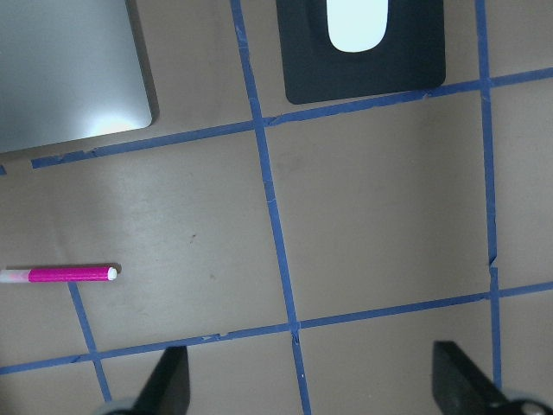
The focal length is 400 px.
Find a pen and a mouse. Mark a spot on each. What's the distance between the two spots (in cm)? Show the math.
Pen: pixel (60, 275), depth ≈ 45.3 cm
Mouse: pixel (356, 24), depth ≈ 38.4 cm
Offset in the image plane ≈ 40.7 cm
Depth offset = 45.3 − 38.4 = 6.9 cm
Straight-line distance = √(offset in the image plane² + depth offset²) = √(40.7² + 6.9²) = 41.3 cm
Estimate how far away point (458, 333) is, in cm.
48.2
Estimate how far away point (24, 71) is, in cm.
40.6
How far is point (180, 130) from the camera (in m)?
0.426
